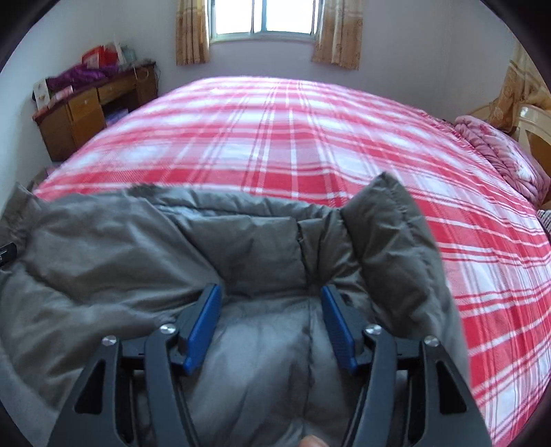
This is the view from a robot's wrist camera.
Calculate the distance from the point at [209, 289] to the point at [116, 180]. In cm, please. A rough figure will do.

They're about 24 cm apart.

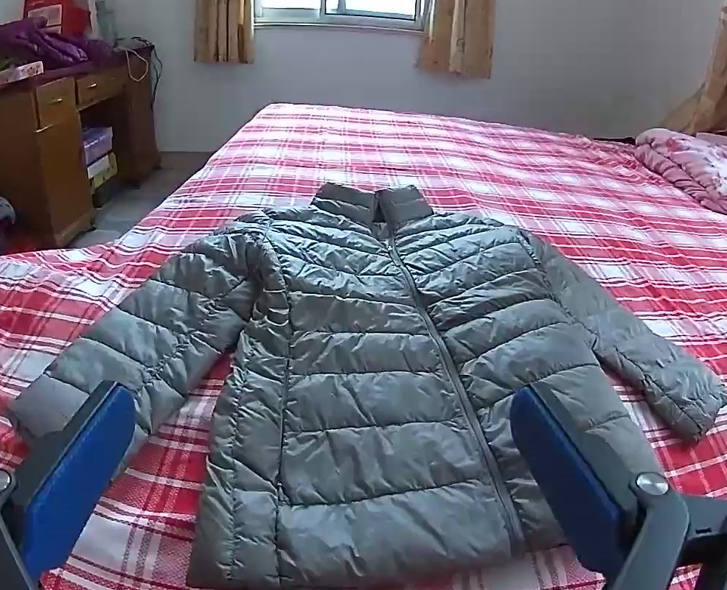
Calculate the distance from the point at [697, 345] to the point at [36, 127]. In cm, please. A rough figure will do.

They're about 196 cm apart.

